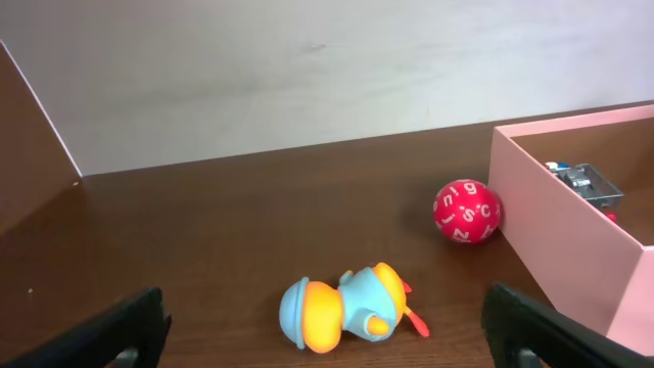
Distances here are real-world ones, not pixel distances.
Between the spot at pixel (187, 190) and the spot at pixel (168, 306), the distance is twenty-six centimetres.
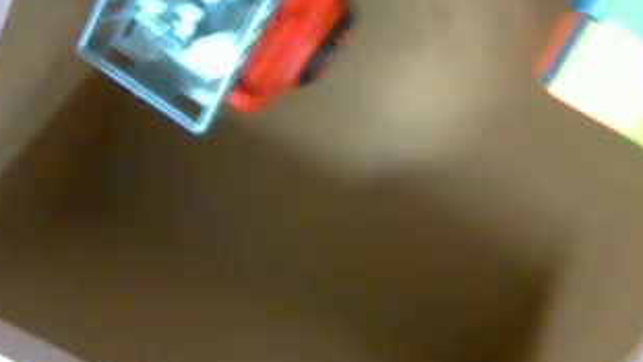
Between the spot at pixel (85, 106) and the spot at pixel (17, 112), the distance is four centimetres.
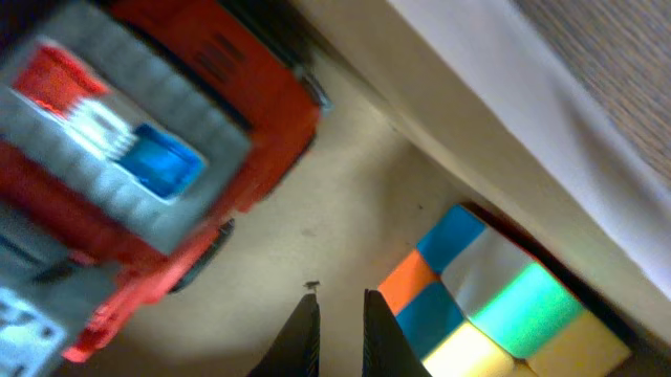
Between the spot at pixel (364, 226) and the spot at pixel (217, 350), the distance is nine centimetres.
